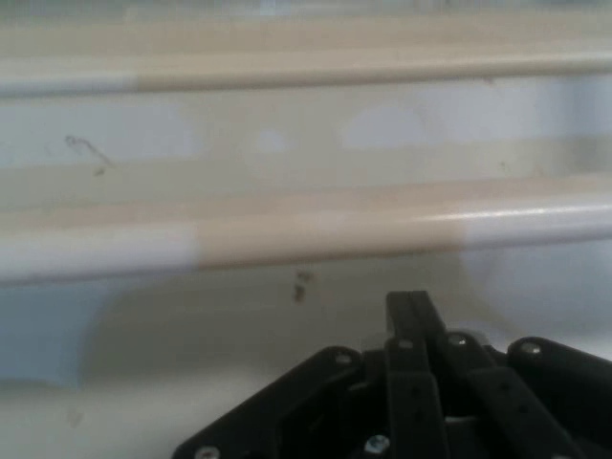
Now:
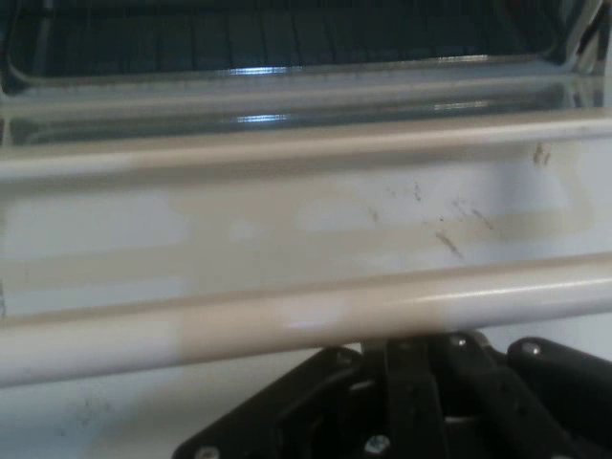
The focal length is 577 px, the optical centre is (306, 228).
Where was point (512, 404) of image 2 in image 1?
on the gripper
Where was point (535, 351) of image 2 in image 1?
on the gripper
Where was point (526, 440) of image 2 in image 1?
on the gripper
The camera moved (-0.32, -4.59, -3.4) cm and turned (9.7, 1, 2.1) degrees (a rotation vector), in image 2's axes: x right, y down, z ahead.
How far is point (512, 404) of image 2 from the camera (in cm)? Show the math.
In image 1: it moves with the camera, so can't triangulate
Depth ≈ 10.5 cm
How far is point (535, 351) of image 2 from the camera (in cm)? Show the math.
In image 1: it moves with the camera, so can't triangulate
Depth ≈ 13.5 cm
